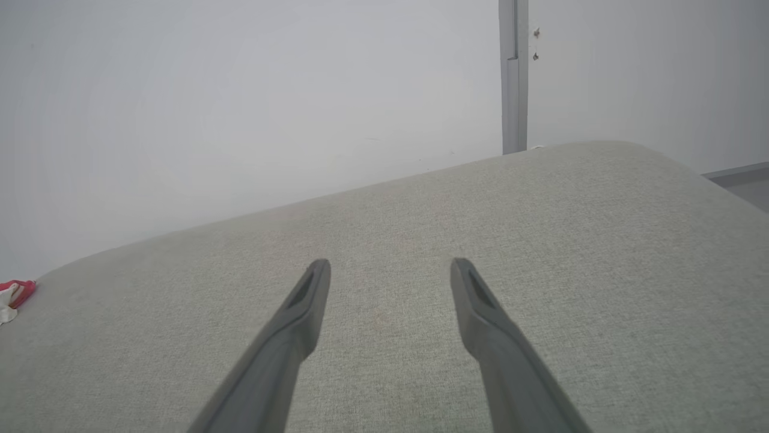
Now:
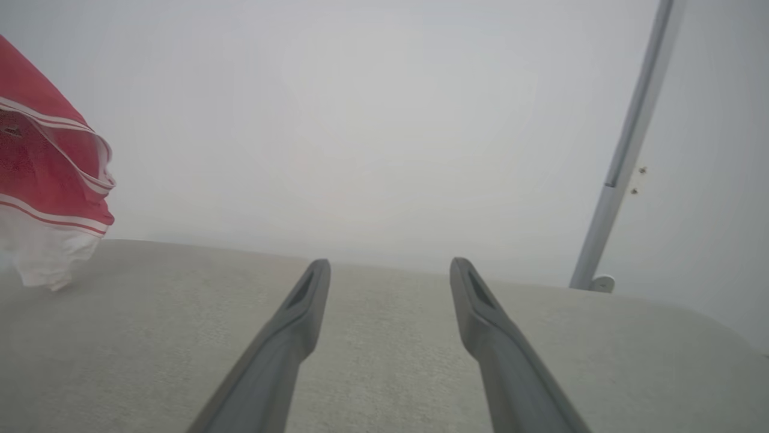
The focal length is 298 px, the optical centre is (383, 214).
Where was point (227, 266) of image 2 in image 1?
[193, 233]
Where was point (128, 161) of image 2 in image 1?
[69, 181]
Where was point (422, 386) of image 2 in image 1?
[370, 248]
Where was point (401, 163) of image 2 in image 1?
[321, 95]
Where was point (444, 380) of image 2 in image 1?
[387, 239]
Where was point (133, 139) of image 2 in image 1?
[65, 158]
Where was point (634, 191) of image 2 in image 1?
[535, 57]
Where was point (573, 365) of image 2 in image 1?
[491, 199]
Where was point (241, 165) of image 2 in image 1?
[176, 147]
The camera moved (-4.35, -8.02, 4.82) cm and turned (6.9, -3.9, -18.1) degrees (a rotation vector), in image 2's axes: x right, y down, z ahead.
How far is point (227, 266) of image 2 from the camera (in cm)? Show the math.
Match in image 1: (193, 233)
Lens distortion: small
Corrected for the turn = (193, 233) rotated by (-6.9, 3.9, 18.1) degrees = (217, 212)
Parallax in y = 212 - 266 = -54 px
Pixels from centre = 212 - 214 = -2 px
Depth = (focal length × move down - pixels from centre × move ahead) / parallax = (298 × (-8.02) - (-2) × 4.82) / (-54) = (-2389.96 - (-9.64)) / (-54) = -2380.32 / (-54) = 44.1 cm
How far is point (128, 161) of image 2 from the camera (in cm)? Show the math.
Match in image 1: (69, 181)
Lens distortion: too large to triangulate
Estimated depth ≈ 61.6 cm
